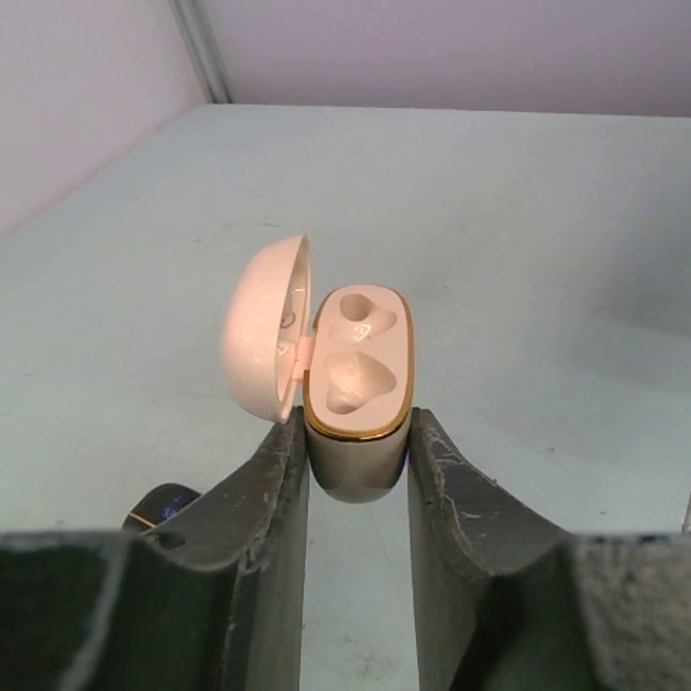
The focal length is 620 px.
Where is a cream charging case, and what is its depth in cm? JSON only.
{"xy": [347, 359], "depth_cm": 13.3}
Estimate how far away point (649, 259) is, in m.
0.437
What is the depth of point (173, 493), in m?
0.343
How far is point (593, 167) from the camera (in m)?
0.540
